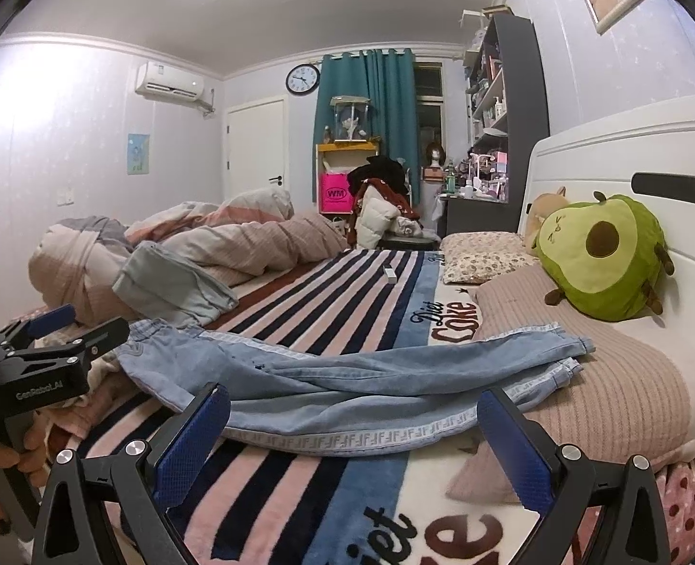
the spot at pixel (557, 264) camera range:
55 cm.
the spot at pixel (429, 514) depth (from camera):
22 cm.
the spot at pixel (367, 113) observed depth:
268 cm.
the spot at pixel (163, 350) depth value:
45 cm.
